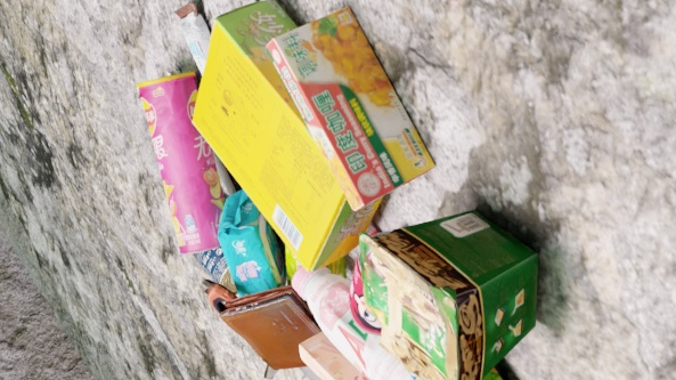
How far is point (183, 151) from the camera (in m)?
1.218
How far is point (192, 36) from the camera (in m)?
1.147
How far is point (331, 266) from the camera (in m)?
1.155
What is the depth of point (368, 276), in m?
0.949
